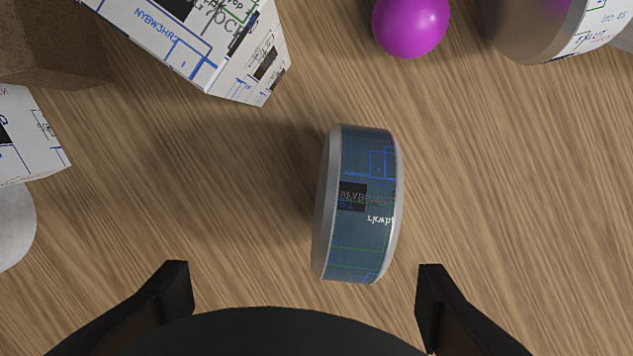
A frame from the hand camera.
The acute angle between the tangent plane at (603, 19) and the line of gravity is 45 deg.
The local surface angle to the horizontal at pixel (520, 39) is 90 deg.
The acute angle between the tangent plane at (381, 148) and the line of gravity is 38 deg.
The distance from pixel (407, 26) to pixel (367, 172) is 84mm.
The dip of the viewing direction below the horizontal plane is 80 deg.
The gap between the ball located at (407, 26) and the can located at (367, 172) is 44mm.
